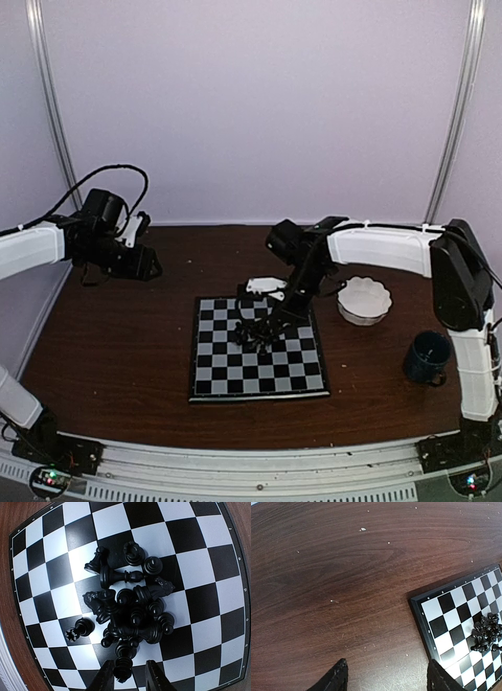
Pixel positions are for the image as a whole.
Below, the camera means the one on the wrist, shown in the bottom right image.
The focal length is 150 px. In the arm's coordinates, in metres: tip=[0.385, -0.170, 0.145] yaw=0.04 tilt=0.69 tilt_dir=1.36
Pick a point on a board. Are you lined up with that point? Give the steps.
Board: pixel (448, 608)
Spot straight below the gripper: (370, 644)
Gap right in the image ≈ 0.132 m
Gap up in the image ≈ 0.058 m
Image right, in the arm's axes = (cos(yaw), sin(yaw)) = (cos(0.04), sin(0.04)) = (0.999, 0.040)
Image up, in the arm's axes = (-sin(yaw), cos(yaw)) = (-0.040, 0.999)
Move = gap right · image right + gap up · image up = 0.132 · (0.999, 0.040) + 0.058 · (-0.040, 0.999) = (0.130, 0.063) m
Goal = tip + move = (0.385, -0.170) + (0.130, 0.063) = (0.515, -0.107) m
Distance to move = √(0.130² + 0.063²) = 0.144 m
Lined up (within 0.02 m)? 0.144 ≥ 0.02, so no
